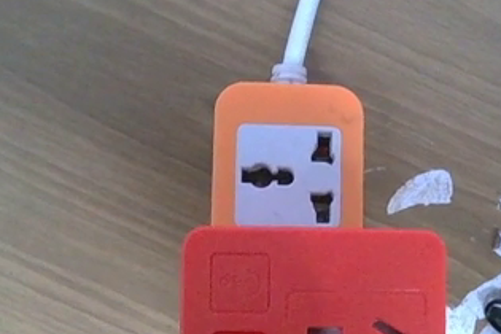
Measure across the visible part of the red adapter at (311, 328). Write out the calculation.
Actual span ≈ 5.8 cm
Endpoints: (182, 327), (444, 330)
Span in the image = √((444 - 182)² + (330 - 327)²) = 262 px
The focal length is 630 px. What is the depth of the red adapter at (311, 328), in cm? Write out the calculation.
Distance = focal length × actual span / span in the image = 630 × 5.8 / 262 = 13.9 cm
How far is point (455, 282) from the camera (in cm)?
23.3
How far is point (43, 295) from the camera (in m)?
0.223
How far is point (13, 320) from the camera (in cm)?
22.2
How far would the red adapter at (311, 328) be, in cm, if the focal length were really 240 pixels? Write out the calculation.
Distance = focal length × actual span / span in the image = 240 × 5.8 / 262 = 5.3 cm
